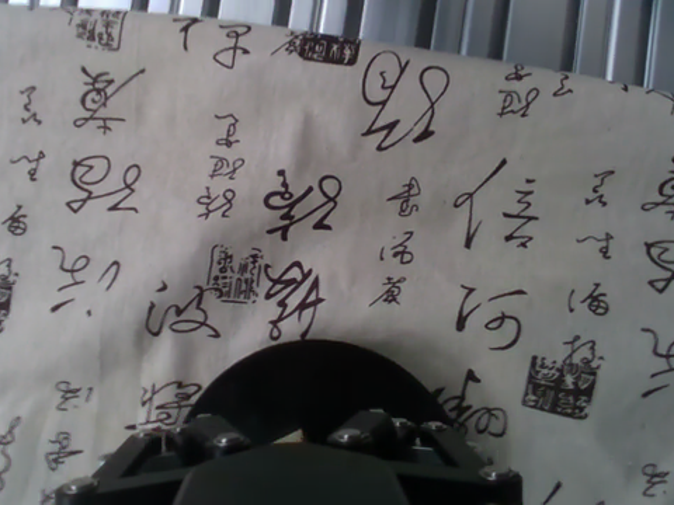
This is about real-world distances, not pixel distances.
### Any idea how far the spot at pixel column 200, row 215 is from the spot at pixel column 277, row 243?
about 1.7 in

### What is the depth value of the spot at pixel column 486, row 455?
about 13.1 in

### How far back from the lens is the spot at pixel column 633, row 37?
about 14.1 in

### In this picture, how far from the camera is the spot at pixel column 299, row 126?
about 13.0 in

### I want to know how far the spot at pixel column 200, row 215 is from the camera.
about 13.0 in

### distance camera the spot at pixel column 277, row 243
about 13.2 in

